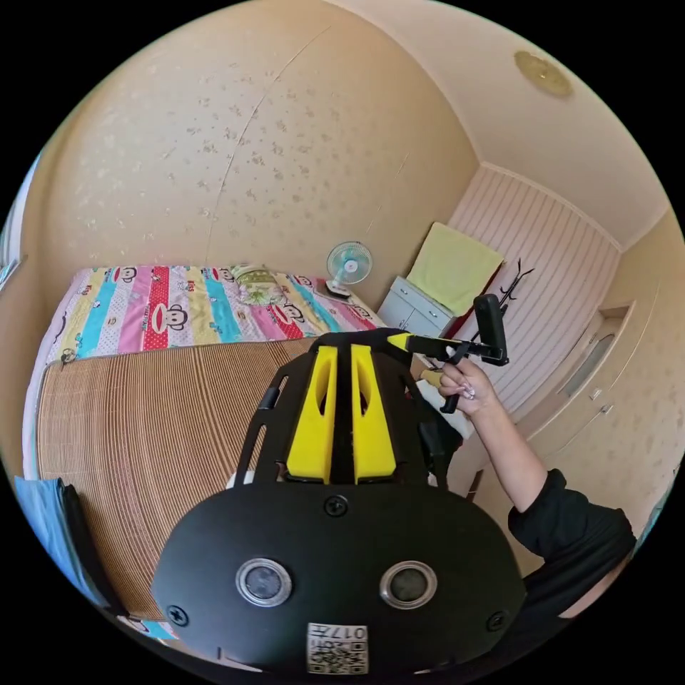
Estimate the true distance between the spot at (203, 484) and the spot at (424, 270).

8.8 feet.

What's the depth to the spot at (519, 290)?

5.8 feet.

Any idea how far the spot at (237, 340) is from the spot at (276, 189)?

3.5 feet.

